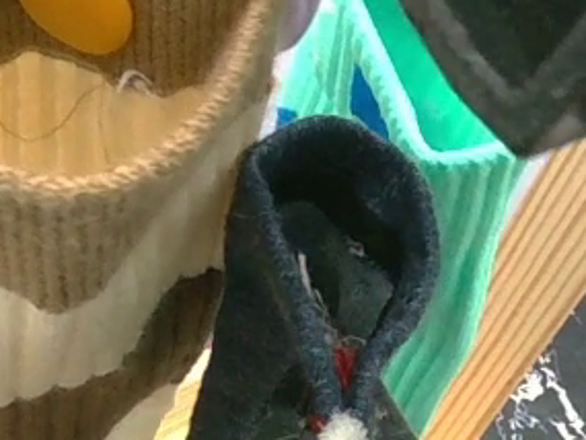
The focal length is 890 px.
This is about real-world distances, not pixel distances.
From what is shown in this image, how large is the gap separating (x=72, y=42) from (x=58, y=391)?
43mm

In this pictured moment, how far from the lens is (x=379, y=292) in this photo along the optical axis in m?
0.136

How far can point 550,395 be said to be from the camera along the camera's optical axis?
2.097 feet

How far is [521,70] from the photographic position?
6.9 centimetres

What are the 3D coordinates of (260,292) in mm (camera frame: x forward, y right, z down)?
(128, -4, 11)

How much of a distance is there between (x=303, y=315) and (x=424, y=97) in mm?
50

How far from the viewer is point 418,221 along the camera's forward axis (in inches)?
5.21

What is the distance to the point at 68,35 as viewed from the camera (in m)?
0.112

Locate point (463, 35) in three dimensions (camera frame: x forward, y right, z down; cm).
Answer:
(7.1, 1.4, -1.5)

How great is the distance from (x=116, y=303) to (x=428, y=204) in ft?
0.183

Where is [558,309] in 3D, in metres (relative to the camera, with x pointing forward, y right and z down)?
(0.408, 0.125, 0.042)

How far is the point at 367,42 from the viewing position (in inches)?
5.75

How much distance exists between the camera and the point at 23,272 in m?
0.086

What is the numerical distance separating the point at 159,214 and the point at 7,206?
1.5cm

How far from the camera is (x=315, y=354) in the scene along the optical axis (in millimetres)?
118

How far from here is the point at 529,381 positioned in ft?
2.124

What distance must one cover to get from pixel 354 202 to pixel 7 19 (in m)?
0.057
